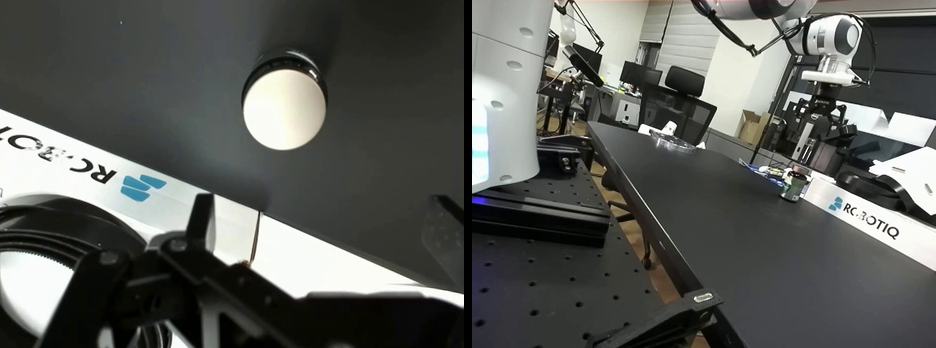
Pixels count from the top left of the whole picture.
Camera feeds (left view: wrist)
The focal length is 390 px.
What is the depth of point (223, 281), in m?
0.092
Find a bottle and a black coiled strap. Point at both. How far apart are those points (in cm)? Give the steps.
Bottle: pixel (285, 109), depth ≈ 25.6 cm
Black coiled strap: pixel (45, 248), depth ≈ 28.3 cm
Difference in the image plane ≈ 19.6 cm
Depth difference = 28.3 - 25.6 = 2.7 cm
Straight-line distance = √(difference in the image plane² + depth difference²) = √(19.6² + 2.7²) = 19.8 cm
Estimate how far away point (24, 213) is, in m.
0.302
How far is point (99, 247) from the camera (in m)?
0.284
